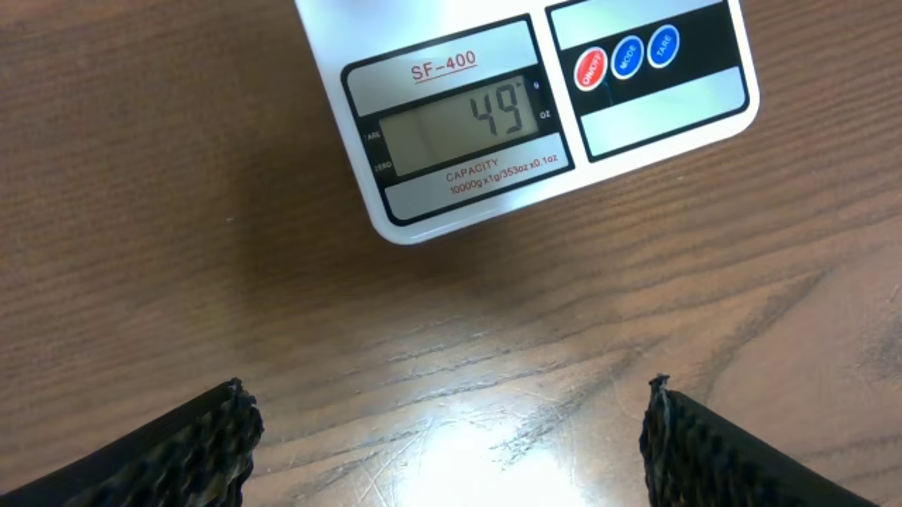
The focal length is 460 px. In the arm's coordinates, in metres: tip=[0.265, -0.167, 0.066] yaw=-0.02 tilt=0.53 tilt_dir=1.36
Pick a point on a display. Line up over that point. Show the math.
Display: pixel (484, 117)
Where the gripper would land: (428, 360)
Error right in the picture ≈ 0.015 m
Error up in the picture ≈ 0.084 m
Picture right, in the arm's axes = (cos(yaw), sin(yaw)) = (cos(-0.02), sin(-0.02)) = (1.000, -0.020)
Picture up, in the arm's axes = (-sin(yaw), cos(yaw)) = (0.020, 1.000)
Move = error right × picture right + error up × picture up = 0.015 × (1.000, -0.020) + 0.084 × (0.020, 1.000) = (0.017, 0.084) m
Goal = tip + move = (0.265, -0.167) + (0.017, 0.084) = (0.282, -0.083) m
Length of the move = √(0.017² + 0.084²) = 0.086 m
Lined up before moving (within 0.02 m)? 0.086 ≥ 0.02, so no
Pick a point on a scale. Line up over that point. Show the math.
Scale: pixel (509, 100)
Where the gripper would land: (428, 360)
Error right in the picture ≈ 0.024 m
Error up in the picture ≈ 0.091 m
Picture right, in the arm's axes = (cos(yaw), sin(yaw)) = (cos(-0.02), sin(-0.02)) = (1.000, -0.020)
Picture up, in the arm's axes = (-sin(yaw), cos(yaw)) = (0.020, 1.000)
Move = error right × picture right + error up × picture up = 0.024 × (1.000, -0.020) + 0.091 × (0.020, 1.000) = (0.026, 0.091) m
Goal = tip + move = (0.265, -0.167) + (0.026, 0.091) = (0.291, -0.076) m
Length of the move = √(0.026² + 0.091²) = 0.095 m
Lined up before moving (within 0.02 m)? 0.095 ≥ 0.02, so no
